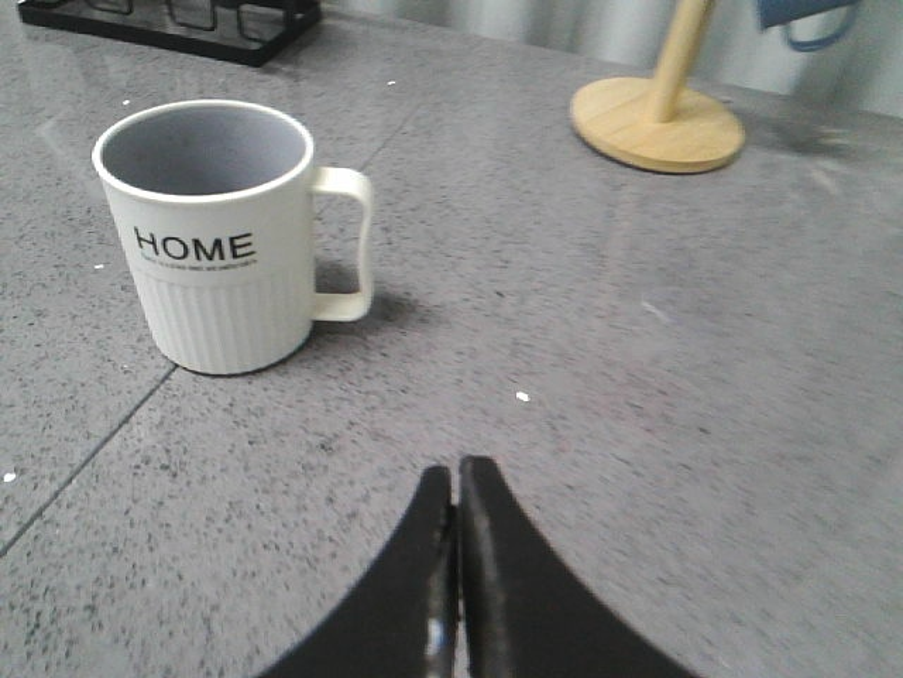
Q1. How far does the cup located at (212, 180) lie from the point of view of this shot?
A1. 31.6 centimetres

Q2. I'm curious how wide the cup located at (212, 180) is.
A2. 10.3 centimetres

